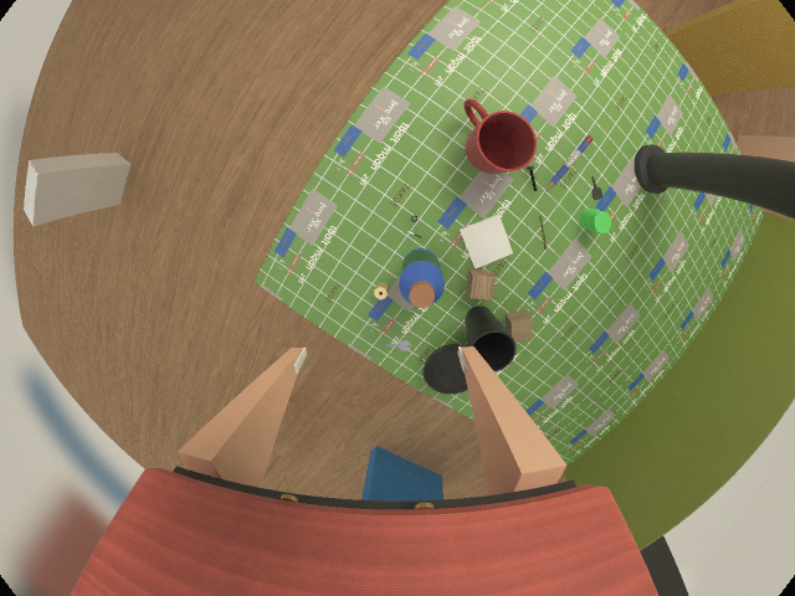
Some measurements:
Is the bottle at <421, 278> on the gripper's right or left side? Tell me briefly. Right, judging by the image.
Distance from the jaw tips to the key at <401, 345> along the approach axis? [millimetres] Roughly is fine. Tell me briefly. Estimated 326 millimetres.
need to line up on the bowl at <445, 370>, how much each way
[millimetres] Roughly is fine. Answer in a sentence. Jog 93 millimetres right and 239 millimetres down.
how far to the gear at <381, 291> from the fingertips
[millimetres] Roughly is fine. Answer in a sentence. The gear at <381, 291> is 320 millimetres away.
Depth reading at the tile at <486, 241>? [millimetres] Roughly is fine. Tell me briefly. Approximately 449 millimetres.
